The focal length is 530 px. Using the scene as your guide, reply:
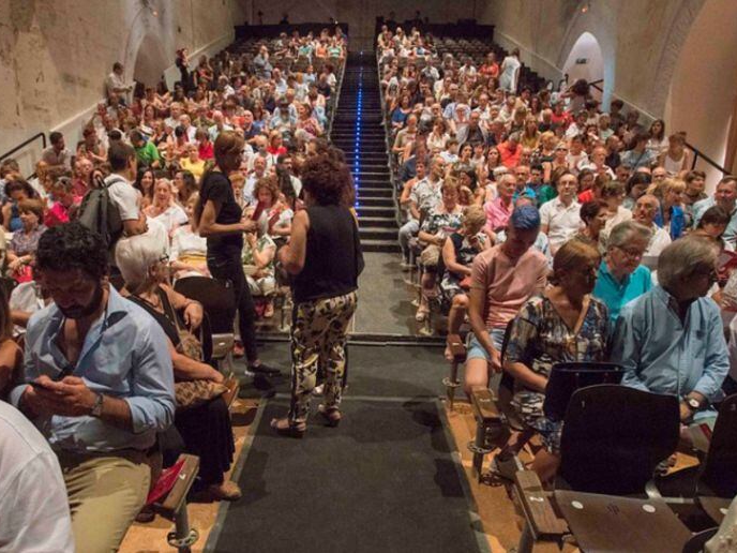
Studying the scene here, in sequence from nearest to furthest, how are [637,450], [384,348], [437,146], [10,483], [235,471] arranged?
1. [10,483]
2. [637,450]
3. [235,471]
4. [384,348]
5. [437,146]

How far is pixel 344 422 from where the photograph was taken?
3646 millimetres

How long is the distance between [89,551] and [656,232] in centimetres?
454

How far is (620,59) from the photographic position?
11.5m

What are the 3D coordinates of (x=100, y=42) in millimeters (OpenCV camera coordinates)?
(-6175, -5377, 11594)

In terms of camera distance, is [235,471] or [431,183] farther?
[431,183]

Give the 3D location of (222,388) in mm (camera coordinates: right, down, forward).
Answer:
(-706, 538, 2471)

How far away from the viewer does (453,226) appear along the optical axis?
18.7ft

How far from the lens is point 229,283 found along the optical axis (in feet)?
11.7

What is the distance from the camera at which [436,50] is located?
1892cm

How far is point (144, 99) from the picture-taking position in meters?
11.9

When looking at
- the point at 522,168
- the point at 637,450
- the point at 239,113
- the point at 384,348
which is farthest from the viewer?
the point at 239,113

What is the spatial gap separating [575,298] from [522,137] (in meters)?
6.57

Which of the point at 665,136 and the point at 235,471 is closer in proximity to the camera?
the point at 235,471

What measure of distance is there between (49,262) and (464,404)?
10.2 feet

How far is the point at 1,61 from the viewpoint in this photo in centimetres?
796

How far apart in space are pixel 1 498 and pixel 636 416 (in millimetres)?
2252

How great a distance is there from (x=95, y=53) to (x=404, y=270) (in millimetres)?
9319

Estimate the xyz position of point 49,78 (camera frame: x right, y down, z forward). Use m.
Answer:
(-5.97, -3.70, 9.36)

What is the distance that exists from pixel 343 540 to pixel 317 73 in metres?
14.1

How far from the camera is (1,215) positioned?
5377 mm

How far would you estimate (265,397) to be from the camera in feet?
12.9

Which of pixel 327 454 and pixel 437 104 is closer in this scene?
pixel 327 454
